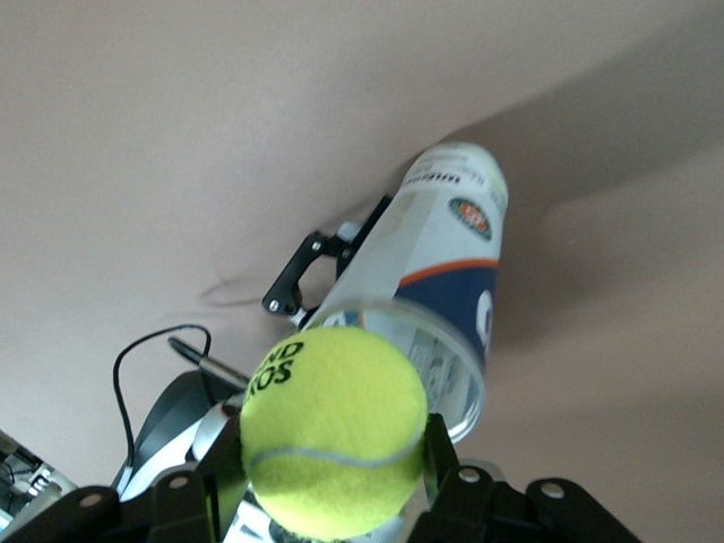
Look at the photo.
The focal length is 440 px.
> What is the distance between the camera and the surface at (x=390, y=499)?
0.126 m
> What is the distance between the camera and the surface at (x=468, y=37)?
0.277 m
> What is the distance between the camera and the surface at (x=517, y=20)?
0.265 m
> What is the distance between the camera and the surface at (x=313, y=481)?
0.121 m
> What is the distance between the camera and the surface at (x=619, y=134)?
0.283 m
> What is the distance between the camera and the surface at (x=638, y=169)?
0.292 m
